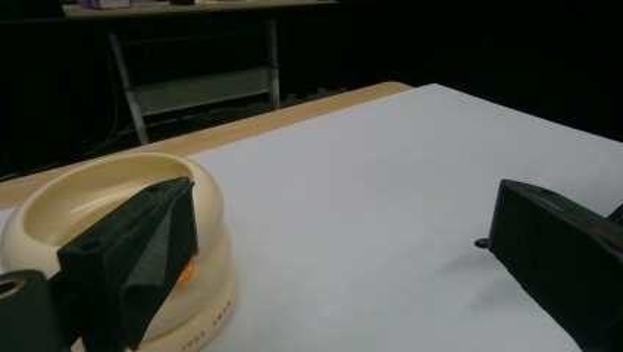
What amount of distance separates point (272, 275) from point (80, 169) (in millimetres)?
145

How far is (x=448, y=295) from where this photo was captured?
0.763 feet

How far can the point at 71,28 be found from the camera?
0.831 meters

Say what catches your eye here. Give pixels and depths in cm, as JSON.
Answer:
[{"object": "bowl", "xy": [103, 198], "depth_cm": 20.1}]

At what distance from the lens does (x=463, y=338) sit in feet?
0.677

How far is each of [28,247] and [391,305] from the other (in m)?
0.208

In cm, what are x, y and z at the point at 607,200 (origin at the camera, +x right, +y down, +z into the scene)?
(31.1, 2.5, 33.4)

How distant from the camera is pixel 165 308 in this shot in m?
0.156

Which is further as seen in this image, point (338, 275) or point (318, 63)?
point (318, 63)

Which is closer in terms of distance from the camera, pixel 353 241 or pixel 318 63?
pixel 353 241

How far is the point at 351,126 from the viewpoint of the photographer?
0.470m

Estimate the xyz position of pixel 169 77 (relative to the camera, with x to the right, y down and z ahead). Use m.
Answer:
(-0.700, -0.491, 1.560)

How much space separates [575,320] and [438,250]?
0.212 metres

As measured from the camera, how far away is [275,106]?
1.908 m

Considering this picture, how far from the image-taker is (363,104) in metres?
0.544

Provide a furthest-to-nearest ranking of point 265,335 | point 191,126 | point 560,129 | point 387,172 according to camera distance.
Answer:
point 191,126
point 560,129
point 387,172
point 265,335

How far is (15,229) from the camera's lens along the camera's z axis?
143mm

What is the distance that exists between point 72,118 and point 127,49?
37.7 cm
